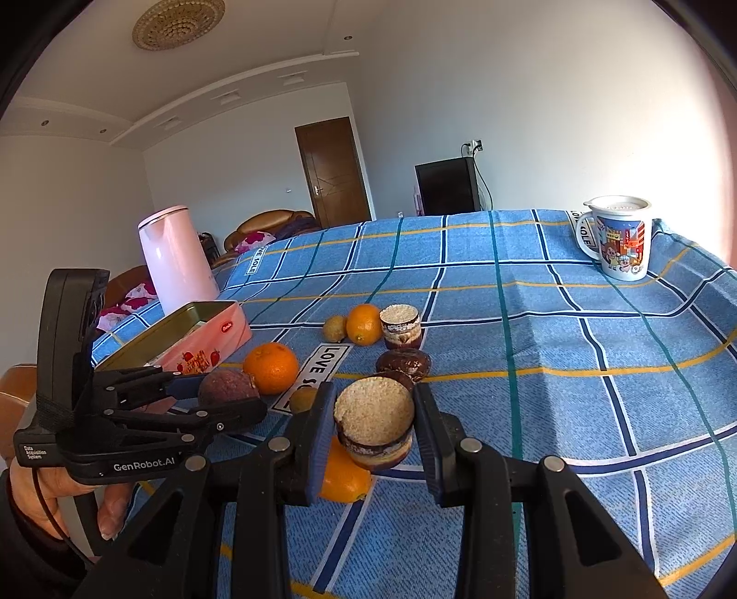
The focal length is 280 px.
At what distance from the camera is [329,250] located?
1.630 feet

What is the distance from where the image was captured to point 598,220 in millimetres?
254

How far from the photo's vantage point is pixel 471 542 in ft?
0.133

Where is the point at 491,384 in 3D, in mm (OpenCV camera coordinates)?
(80, 45, 176)

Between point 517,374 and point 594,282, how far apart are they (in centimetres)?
21.3

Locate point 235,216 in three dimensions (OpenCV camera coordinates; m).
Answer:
(-2.131, -1.576, 3.843)

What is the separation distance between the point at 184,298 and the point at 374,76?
340.3cm

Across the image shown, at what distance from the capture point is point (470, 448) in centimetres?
7.1

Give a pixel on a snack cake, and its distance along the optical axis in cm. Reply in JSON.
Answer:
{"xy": [374, 426], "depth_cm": 10.6}

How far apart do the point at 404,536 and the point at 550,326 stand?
20.0 cm

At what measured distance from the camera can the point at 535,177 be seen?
1.113 metres

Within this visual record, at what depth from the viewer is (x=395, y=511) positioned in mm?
115

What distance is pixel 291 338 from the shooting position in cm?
29.9

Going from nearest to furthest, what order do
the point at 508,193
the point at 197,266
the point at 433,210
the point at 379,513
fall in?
the point at 379,513
the point at 197,266
the point at 508,193
the point at 433,210

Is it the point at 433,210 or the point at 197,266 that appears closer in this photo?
the point at 197,266

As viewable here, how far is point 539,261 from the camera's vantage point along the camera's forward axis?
0.346m

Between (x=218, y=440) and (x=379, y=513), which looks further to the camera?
(x=218, y=440)

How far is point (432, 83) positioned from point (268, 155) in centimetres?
301.9
